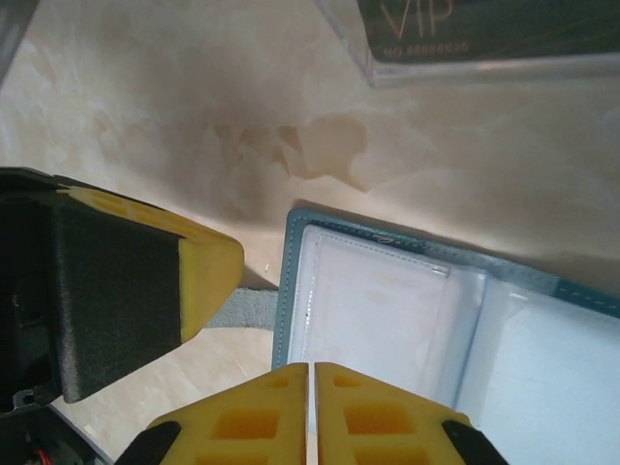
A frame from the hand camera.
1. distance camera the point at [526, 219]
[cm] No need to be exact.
around 12 centimeters
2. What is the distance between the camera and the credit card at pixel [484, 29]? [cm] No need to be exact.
around 10 centimeters
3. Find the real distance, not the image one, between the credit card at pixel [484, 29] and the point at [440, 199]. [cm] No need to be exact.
around 5 centimeters
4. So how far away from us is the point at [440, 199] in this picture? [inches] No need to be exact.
around 5 inches
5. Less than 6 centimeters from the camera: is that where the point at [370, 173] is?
no
